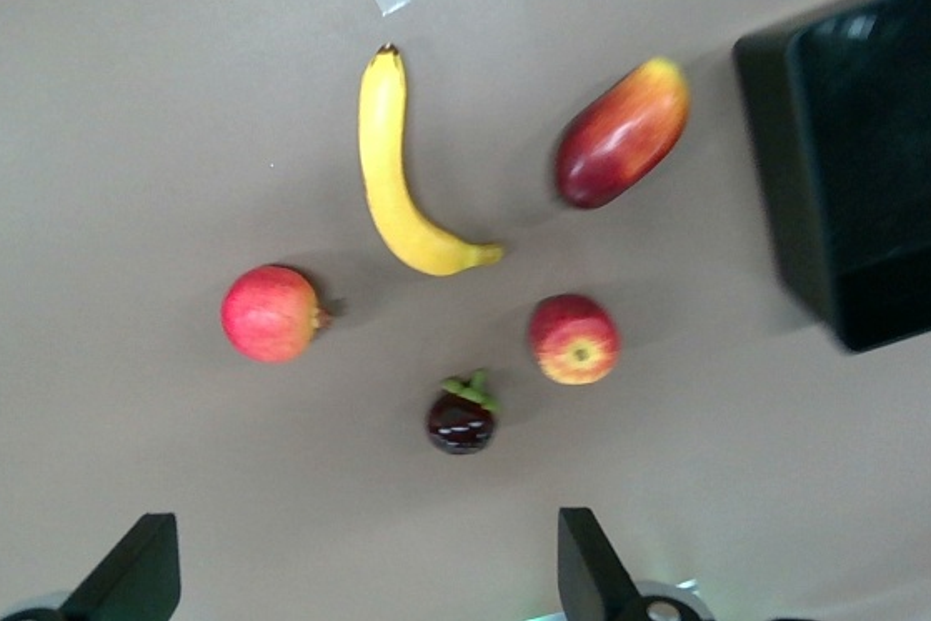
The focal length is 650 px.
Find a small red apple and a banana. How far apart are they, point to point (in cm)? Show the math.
Small red apple: at (572, 332), depth ≈ 50.1 cm
Banana: at (428, 248), depth ≈ 51.7 cm
Gap in the image plane ≈ 12.9 cm
Depth gap = 51.7 - 50.1 = 1.6 cm
Distance = √(gap in the image plane² + depth gap²) = √(12.9² + 1.6²) = 13.0 cm
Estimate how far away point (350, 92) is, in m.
0.50
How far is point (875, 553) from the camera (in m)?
0.65
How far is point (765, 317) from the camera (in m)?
0.56
